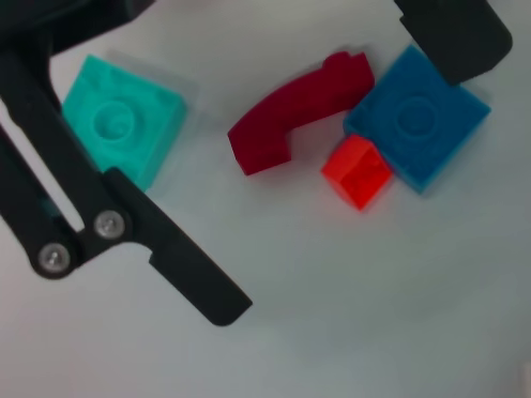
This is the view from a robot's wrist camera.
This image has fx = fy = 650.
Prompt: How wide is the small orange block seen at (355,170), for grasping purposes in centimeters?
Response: 1.8 cm.

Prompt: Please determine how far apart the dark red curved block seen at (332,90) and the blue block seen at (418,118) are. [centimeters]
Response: 2.7 cm.

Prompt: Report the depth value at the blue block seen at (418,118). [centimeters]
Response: 19.7 cm.

